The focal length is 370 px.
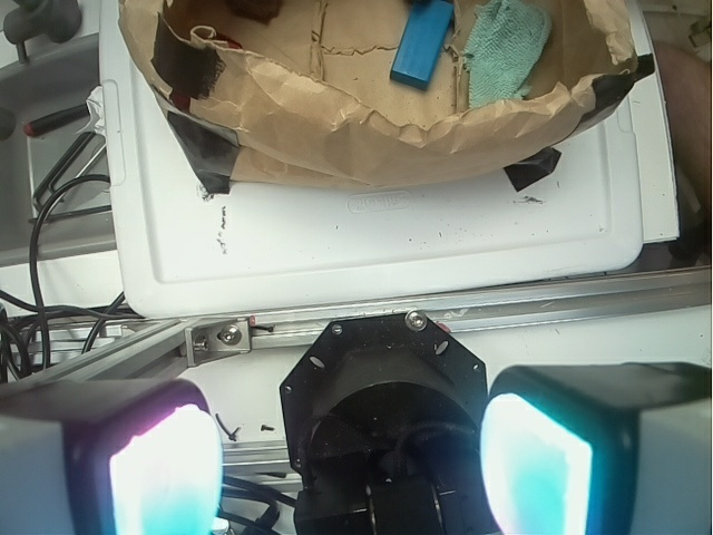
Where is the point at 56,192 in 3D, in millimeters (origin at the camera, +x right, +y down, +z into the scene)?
(-234, -67, 289)

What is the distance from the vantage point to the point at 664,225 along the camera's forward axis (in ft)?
0.878

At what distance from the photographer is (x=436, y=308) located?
275 millimetres

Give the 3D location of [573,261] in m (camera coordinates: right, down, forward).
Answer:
(0.176, -0.008, 0.269)

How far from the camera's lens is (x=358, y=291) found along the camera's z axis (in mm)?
274

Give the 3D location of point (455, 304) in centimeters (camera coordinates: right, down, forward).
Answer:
(8.7, 2.4, 27.5)

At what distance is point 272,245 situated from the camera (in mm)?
278

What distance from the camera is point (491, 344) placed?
27.5 cm

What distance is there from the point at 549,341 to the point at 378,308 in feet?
0.439

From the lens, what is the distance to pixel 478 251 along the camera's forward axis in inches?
10.77

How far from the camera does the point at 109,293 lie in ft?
0.939

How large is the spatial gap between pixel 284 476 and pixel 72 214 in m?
0.270

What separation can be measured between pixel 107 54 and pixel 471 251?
32.8 centimetres

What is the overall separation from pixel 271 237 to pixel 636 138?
298mm

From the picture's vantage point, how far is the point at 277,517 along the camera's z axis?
0.270 m

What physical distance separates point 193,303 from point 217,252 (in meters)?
0.043

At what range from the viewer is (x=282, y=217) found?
278 mm

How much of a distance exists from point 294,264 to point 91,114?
0.215 metres
